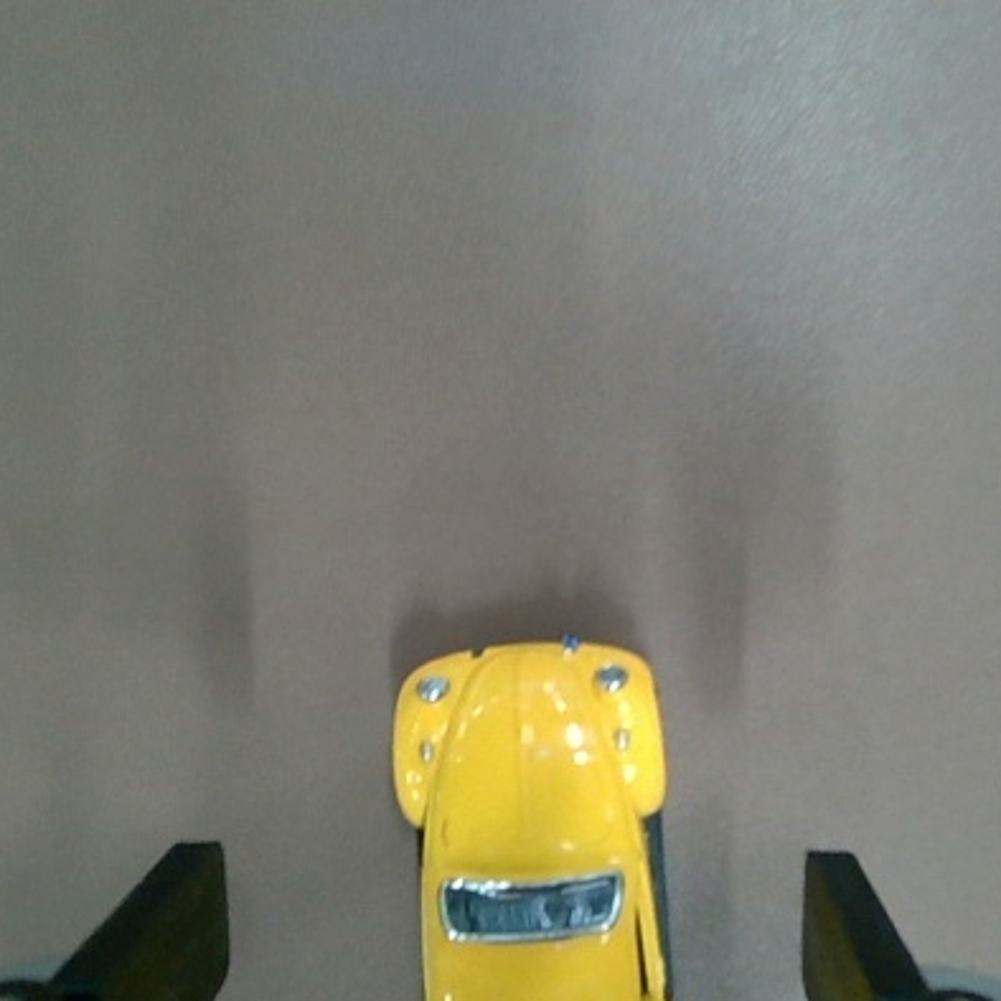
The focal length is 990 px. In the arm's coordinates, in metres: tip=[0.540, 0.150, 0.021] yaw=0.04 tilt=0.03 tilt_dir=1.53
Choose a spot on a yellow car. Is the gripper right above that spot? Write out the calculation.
Yellow car: pixel (532, 890)
Where the gripper would land: (523, 869)
Offset right in the image ~ 0.002 m
Offset up in the image ~ 0.002 m
Image right, in the arm's axes = (cos(yaw), sin(yaw)) = (cos(0.04), sin(0.04)) = (0.999, 0.040)
Image up, in the arm's axes = (-sin(yaw), cos(yaw)) = (-0.040, 0.999)
Move = offset right * image right + offset up * image up = 0.002 * (0.999, 0.040) + 0.002 * (-0.040, 0.999) = (0.002, 0.002) m
New position = tip + move = (0.540, 0.150) + (0.002, 0.002) = (0.542, 0.152) m
Distance to move = sqrt(0.002**2 + 0.002**2) = 0.003 m
Lined up (within 0.02 m)? 0.003 < 0.02, so yes
